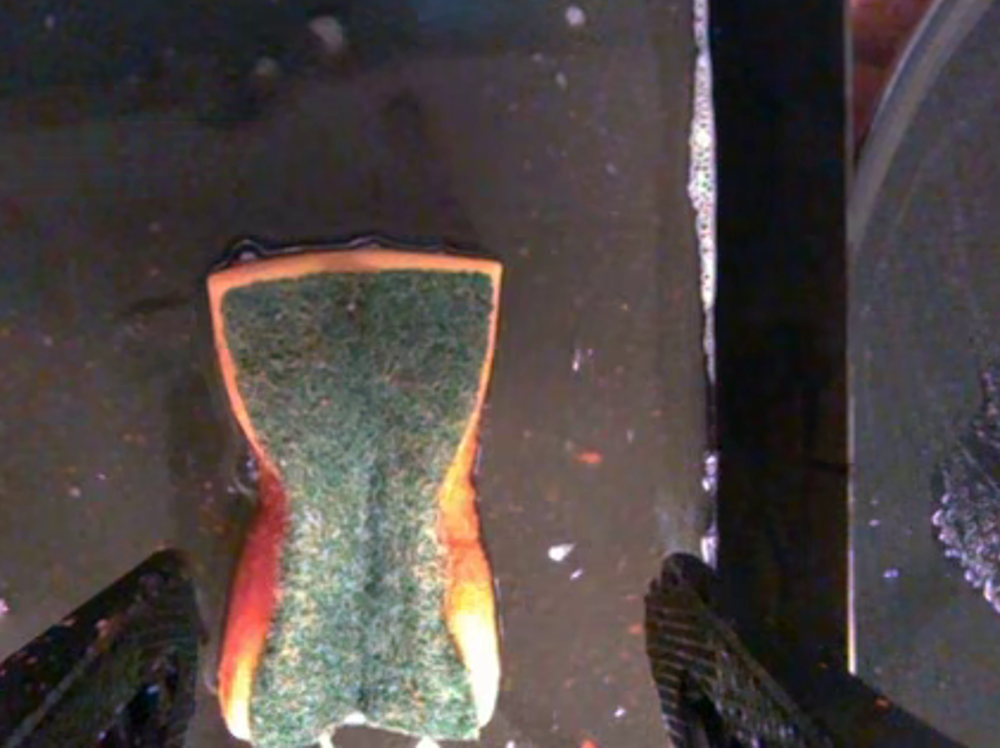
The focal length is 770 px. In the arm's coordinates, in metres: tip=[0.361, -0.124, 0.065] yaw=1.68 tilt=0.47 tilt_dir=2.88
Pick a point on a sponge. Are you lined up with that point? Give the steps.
Sponge: at (352, 328)
Spot straight below the gripper: (377, 510)
Gap right in the picture ≈ -0.005 m
Gap up in the picture ≈ 0.032 m
Picture right, in the arm's axes = (cos(yaw), sin(yaw)) = (cos(1.68), sin(1.68)) = (-0.109, 0.994)
Picture up, in the arm's axes = (-sin(yaw), cos(yaw)) = (-0.994, -0.109)
Move = gap right * picture right + gap up * picture up = -0.005 * (-0.109, 0.994) + 0.032 * (-0.994, -0.109) = (-0.031, -0.008) m
Goal = tip + move = (0.361, -0.124) + (-0.031, -0.008) = (0.330, -0.132) m
Distance to move = sqrt((-0.031)^2 + (-0.008)^2) = 0.032 m
Lined up (within 0.02 m)? 0.032 >= 0.02, so no
